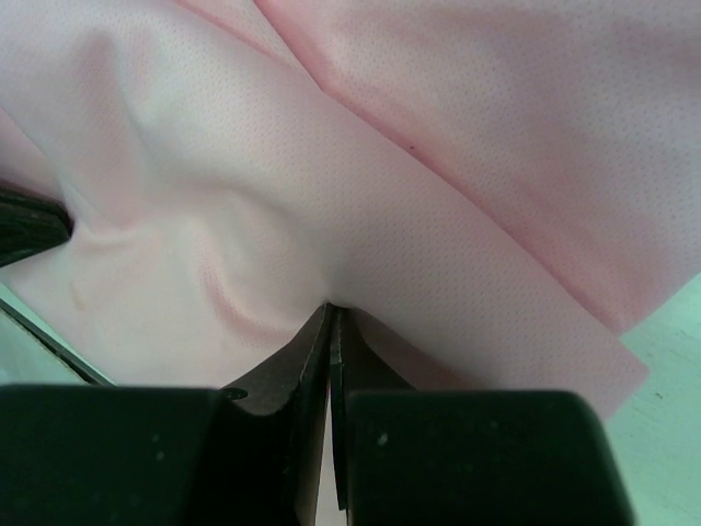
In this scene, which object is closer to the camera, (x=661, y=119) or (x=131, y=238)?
(x=661, y=119)

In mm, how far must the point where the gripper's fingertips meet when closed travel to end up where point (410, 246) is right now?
47

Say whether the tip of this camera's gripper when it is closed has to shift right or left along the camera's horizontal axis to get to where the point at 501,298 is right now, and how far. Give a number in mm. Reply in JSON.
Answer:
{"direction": "right", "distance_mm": 45}

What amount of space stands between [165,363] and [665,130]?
20.0cm

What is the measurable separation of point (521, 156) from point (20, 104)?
18.2 centimetres

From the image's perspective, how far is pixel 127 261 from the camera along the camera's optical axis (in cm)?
18.3

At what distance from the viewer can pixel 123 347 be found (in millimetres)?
208

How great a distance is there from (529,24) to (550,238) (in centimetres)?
4.9

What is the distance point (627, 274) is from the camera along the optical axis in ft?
0.33

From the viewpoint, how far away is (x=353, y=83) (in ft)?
0.38

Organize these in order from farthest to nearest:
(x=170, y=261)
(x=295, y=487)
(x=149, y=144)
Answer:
(x=170, y=261)
(x=149, y=144)
(x=295, y=487)

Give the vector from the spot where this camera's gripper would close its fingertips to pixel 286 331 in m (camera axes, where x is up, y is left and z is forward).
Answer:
(-0.006, 0.017, 0.009)

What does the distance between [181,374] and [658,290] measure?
0.18 meters

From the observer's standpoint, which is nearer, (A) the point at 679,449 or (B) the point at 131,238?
(A) the point at 679,449

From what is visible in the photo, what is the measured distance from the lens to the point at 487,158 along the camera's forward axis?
0.11m

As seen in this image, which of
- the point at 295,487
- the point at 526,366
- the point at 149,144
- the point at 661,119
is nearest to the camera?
the point at 295,487

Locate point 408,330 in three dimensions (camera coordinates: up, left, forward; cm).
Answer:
(-1.8, -1.7, 12.7)

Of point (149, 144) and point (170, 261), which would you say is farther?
point (170, 261)

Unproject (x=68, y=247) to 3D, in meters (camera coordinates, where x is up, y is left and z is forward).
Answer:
(0.010, 0.129, 0.195)

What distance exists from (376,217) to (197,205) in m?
0.07

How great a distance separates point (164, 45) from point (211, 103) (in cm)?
2.3

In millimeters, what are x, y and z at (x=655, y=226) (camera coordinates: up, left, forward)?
(10, -68, 95)

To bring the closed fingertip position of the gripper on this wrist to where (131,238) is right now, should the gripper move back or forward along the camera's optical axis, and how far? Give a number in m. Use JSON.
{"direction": "forward", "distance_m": 0.029}

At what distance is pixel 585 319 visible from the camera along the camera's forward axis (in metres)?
0.11

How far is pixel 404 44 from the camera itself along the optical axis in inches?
4.17

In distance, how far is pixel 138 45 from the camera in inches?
5.12

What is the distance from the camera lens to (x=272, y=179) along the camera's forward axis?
0.411 ft
